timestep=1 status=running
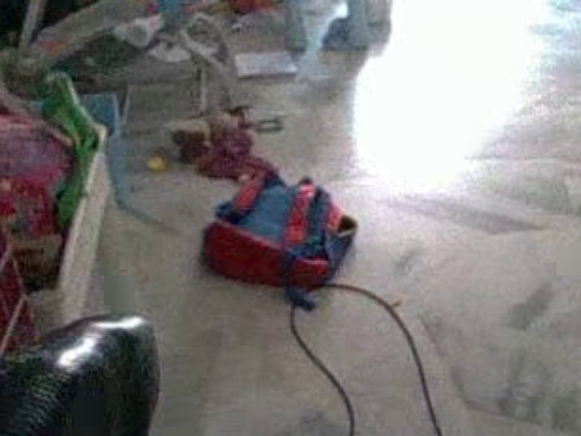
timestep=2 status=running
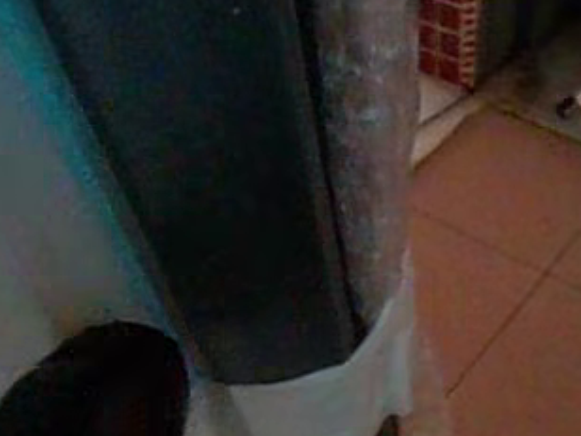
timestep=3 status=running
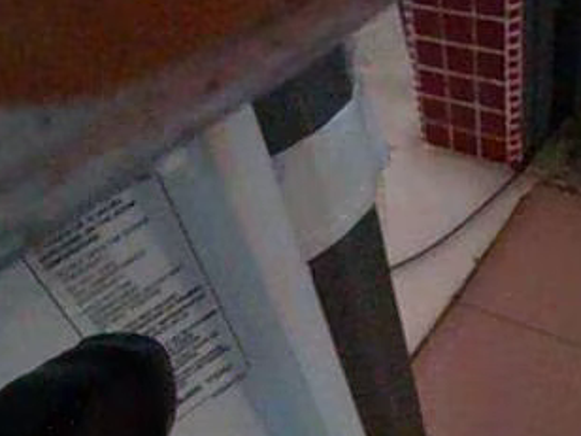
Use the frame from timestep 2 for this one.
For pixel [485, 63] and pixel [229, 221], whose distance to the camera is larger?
pixel [485, 63]

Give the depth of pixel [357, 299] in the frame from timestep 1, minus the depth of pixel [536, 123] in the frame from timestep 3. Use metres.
0.31

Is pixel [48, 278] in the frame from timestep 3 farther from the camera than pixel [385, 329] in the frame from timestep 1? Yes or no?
no

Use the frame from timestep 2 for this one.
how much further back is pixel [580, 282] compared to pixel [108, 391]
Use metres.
0.82

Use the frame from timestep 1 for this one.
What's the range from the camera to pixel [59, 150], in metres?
0.94

